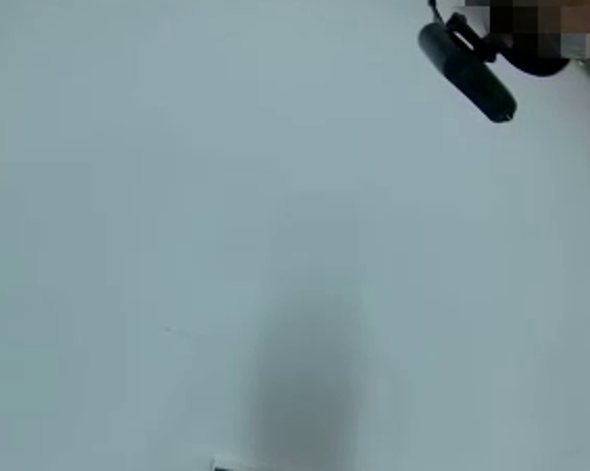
The distance between the camera and pixel (40, 105) comes out to 0.570 m.
Looking through the camera, pixel (443, 109) is about 0.873 m away.
The vector from pixel (157, 313) to pixel (307, 313) has a length of 0.292 m.
From the viewpoint of this photo, pixel (274, 213) is 0.646 m away.
